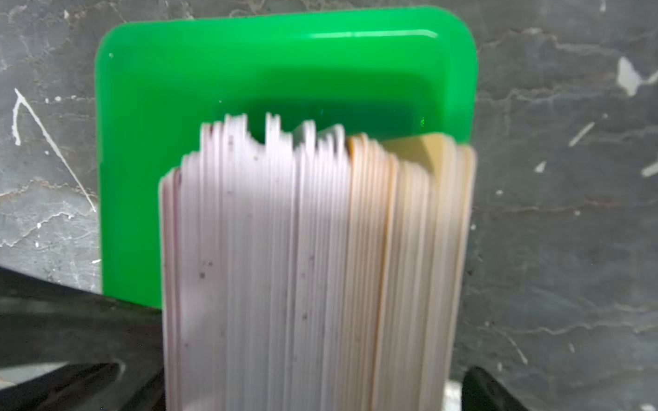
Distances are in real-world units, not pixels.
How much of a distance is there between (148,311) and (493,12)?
5.08 inches

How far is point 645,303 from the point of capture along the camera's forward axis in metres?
0.091

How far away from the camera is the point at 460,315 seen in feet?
0.346

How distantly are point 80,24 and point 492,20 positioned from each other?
0.539ft

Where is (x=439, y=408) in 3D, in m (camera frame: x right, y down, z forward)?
(0.022, 0.038, 0.064)

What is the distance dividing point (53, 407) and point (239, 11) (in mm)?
124

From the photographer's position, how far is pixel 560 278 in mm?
96

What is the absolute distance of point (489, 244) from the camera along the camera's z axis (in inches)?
3.96

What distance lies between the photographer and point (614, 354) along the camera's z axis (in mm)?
95

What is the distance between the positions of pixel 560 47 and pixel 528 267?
61mm

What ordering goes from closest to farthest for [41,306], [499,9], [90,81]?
[41,306], [499,9], [90,81]

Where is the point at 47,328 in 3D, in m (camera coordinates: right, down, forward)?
(-0.060, 0.024, 0.066)

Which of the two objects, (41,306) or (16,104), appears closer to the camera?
(41,306)

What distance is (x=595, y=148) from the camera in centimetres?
9.0

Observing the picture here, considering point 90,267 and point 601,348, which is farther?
point 90,267

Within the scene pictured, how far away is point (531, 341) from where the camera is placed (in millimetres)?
100

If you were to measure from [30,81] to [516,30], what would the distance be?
205mm

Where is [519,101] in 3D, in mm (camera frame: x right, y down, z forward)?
(57, -29, 94)

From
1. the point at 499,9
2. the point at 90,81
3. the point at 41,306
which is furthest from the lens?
the point at 90,81

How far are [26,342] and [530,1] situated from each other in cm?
14.8

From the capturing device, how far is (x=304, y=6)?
108 mm

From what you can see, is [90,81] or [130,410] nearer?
[130,410]

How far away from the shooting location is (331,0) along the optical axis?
0.346 ft
